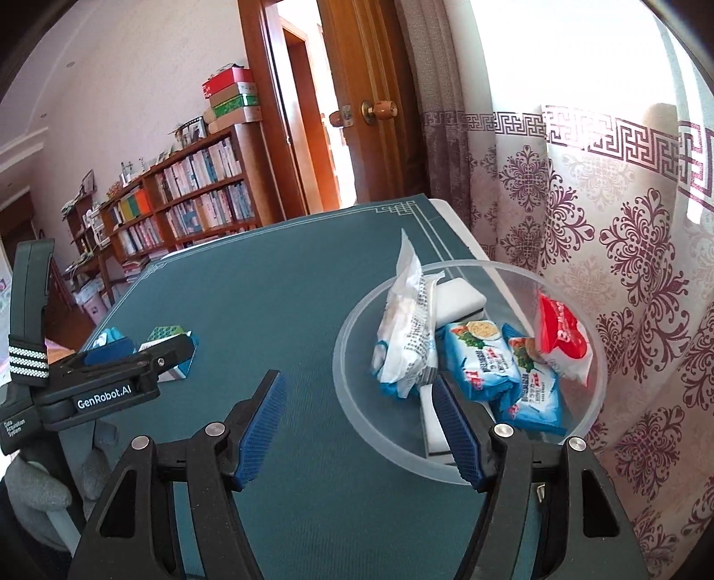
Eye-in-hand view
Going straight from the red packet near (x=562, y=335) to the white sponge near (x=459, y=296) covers 4.3 inches.
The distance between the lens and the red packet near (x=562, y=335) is 5.7 inches.
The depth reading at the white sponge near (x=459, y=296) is 9.6 inches.
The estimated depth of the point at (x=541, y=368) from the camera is 6.6 inches.
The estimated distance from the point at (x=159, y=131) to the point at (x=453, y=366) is 81.1 inches.
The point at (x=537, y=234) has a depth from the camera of 19.9 inches.
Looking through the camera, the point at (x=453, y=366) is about 6.8 inches away.
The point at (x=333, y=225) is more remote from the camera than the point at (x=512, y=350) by 13.1 inches.
